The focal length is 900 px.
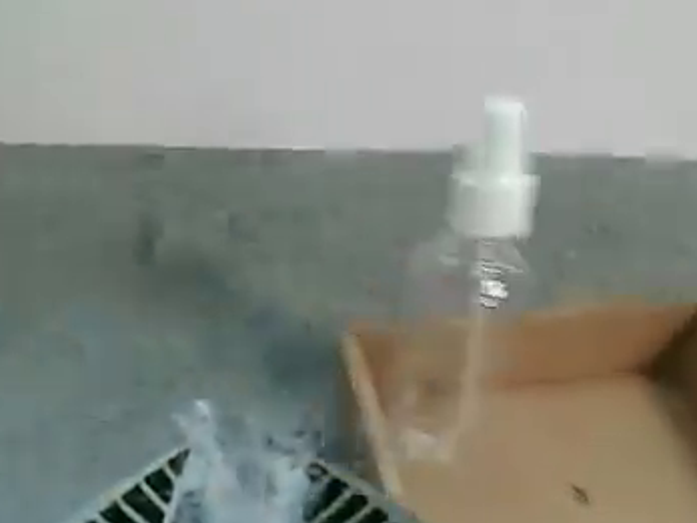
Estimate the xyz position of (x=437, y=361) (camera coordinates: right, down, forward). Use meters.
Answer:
(0.032, 0.036, 0.329)

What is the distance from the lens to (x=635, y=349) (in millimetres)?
377

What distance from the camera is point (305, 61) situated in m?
0.46

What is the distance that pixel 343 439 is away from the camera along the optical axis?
0.35 meters

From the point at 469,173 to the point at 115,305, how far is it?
187mm

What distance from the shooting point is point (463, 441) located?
35.6 centimetres

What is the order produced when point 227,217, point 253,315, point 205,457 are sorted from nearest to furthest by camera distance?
point 205,457
point 253,315
point 227,217

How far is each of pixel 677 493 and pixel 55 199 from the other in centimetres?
31.0

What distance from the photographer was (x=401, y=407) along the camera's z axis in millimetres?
358

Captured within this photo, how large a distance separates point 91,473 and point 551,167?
300mm

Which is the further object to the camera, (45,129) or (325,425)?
(45,129)

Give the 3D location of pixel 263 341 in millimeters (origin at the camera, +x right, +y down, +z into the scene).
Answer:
(-37, 34, 388)

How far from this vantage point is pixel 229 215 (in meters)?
0.45

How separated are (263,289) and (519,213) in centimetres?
16.3

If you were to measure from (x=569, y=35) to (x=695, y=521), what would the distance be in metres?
0.24

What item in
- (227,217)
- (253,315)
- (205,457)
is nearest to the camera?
(205,457)

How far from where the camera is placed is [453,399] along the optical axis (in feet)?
1.14

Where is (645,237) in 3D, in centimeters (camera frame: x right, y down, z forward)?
(14.6, -1.1, 46.7)

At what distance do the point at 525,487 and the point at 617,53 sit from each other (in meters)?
0.24

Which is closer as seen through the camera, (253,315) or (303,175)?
(253,315)

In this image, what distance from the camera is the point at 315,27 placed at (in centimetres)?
44.9

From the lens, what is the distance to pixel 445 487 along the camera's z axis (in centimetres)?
33.9

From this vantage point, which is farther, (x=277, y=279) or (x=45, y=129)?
(x=45, y=129)
